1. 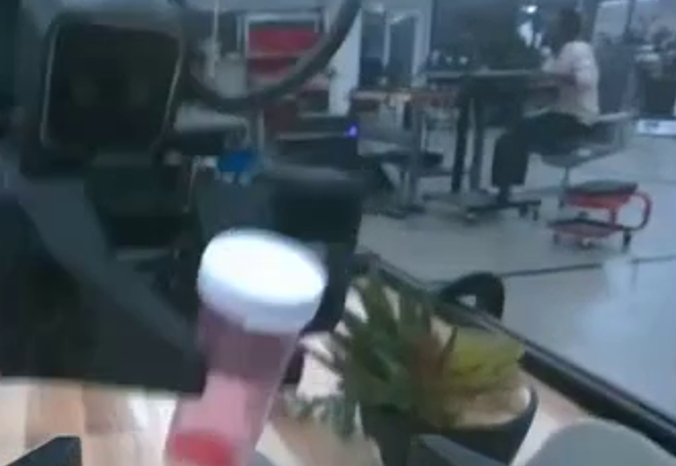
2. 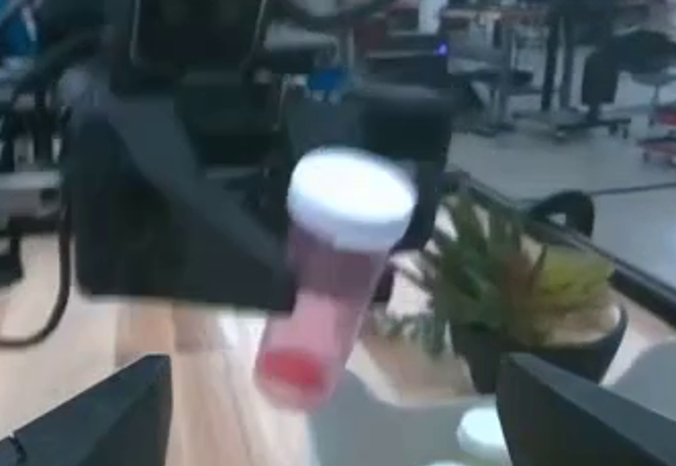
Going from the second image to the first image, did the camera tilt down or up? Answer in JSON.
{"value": "up"}
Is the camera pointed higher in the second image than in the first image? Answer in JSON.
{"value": "no"}
